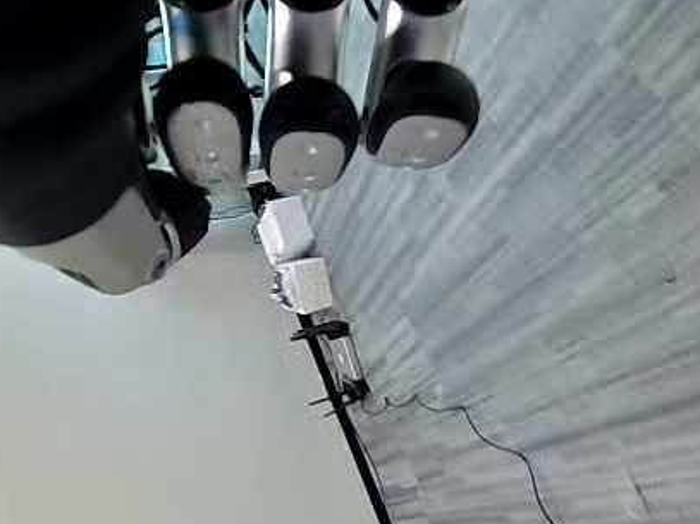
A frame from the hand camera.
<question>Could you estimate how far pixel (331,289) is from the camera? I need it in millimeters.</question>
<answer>2211 mm</answer>
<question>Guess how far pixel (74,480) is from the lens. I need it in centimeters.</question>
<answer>210.7 cm</answer>
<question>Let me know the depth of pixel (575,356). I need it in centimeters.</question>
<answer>116.8 cm</answer>
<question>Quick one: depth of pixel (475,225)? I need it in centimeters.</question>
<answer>126.5 cm</answer>
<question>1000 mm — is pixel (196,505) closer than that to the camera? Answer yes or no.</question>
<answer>No</answer>
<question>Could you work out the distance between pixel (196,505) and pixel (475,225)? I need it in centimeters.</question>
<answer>183.8 cm</answer>
